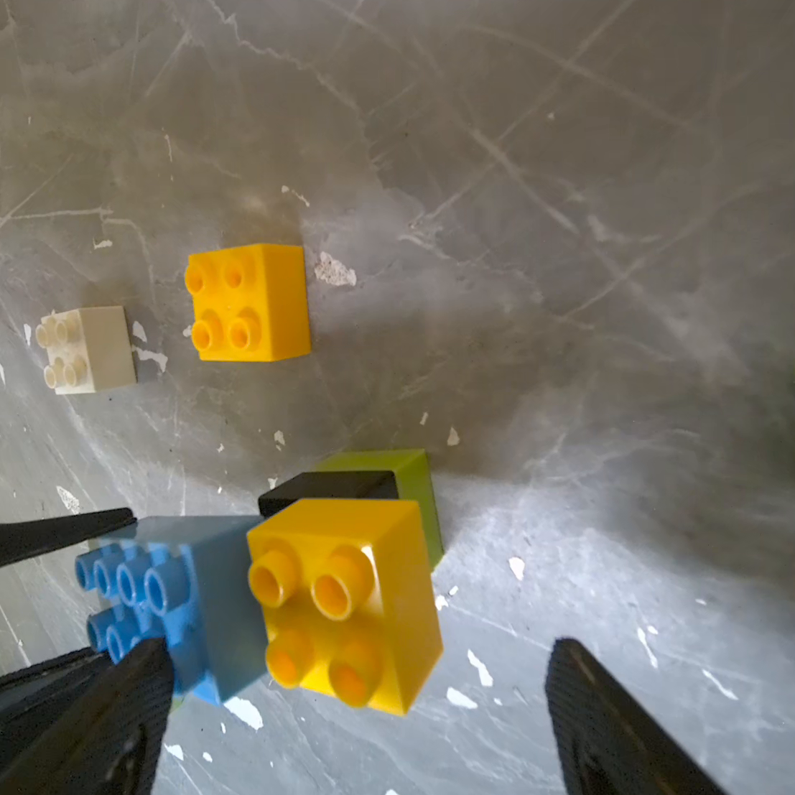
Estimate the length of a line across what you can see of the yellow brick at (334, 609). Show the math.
Actual span ≈ 3.4 cm
Edge pixels: (265, 621), (432, 593)
Apparent span = √((432 - 265)² + (621 - 593)²) = 169 px
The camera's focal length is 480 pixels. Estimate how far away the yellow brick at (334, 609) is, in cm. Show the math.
Distance = focal length × actual span / apparent span = 480 × 3.4 / 169 = 9.7 cm
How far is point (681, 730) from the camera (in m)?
0.119
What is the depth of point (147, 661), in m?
0.087
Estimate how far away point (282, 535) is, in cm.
9.6
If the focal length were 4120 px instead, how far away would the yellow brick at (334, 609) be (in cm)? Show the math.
Distance = focal length × actual span / apparent span = 4120 × 3.4 / 169 = 82.9 cm
